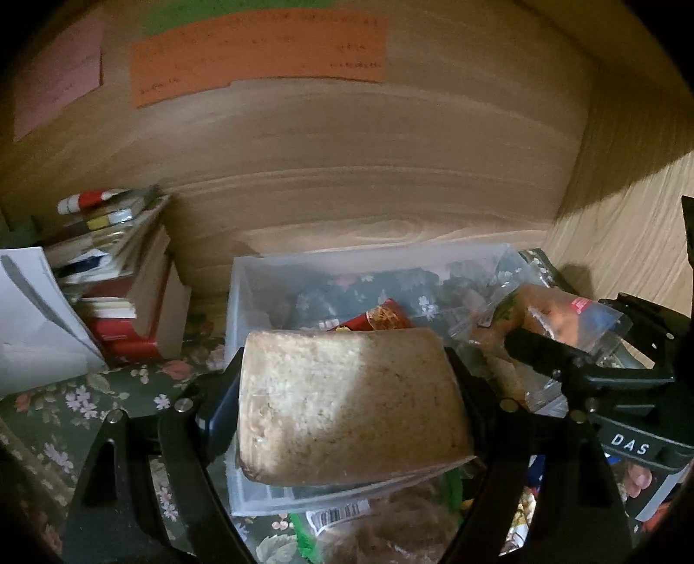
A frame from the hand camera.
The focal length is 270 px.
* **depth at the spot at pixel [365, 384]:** 80 mm.
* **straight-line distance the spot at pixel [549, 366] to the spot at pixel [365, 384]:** 93 mm.
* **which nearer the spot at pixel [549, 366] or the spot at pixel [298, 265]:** The spot at pixel [549, 366].
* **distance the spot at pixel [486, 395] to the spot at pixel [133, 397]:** 194 mm.
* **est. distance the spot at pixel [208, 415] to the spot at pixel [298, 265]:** 138 mm.
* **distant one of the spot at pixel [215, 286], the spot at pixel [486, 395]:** The spot at pixel [215, 286].
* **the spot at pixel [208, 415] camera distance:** 64 mm.
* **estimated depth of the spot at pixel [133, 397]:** 119 mm.
